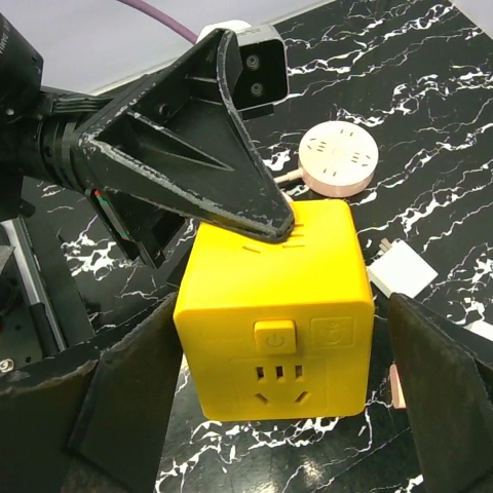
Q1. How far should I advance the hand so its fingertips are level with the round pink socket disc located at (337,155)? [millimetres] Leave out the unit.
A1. 336

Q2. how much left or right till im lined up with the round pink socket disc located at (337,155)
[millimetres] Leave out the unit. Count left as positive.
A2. -60

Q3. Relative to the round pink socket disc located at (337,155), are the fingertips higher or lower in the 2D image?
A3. lower

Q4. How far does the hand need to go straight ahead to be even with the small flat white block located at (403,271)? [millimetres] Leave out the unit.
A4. 184

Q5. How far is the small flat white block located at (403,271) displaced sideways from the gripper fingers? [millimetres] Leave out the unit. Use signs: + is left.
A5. -124

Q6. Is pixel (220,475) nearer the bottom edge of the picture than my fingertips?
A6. yes

